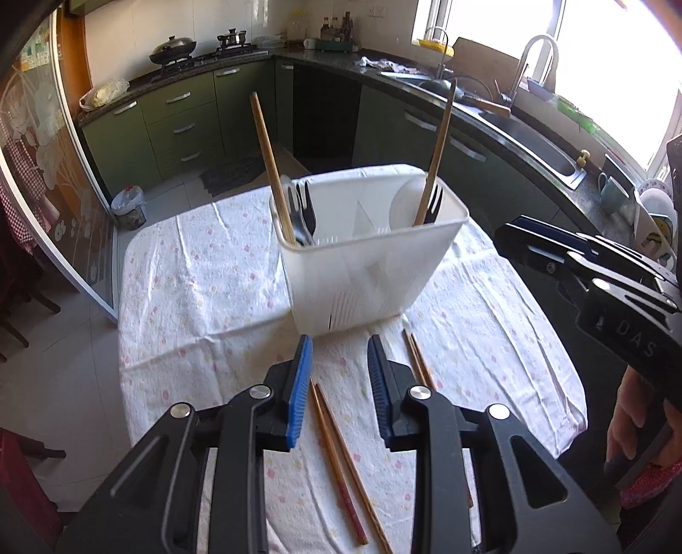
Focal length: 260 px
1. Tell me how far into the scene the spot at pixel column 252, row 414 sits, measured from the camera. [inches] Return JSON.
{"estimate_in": 2.7}
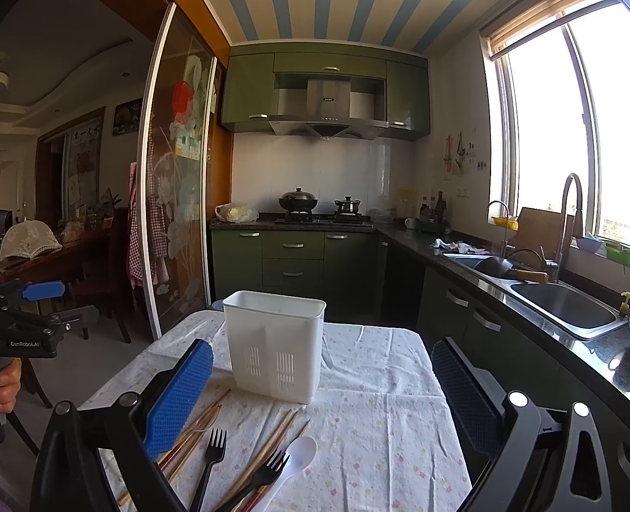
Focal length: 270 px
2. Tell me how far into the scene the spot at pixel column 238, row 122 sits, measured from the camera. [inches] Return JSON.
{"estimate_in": 79.6}
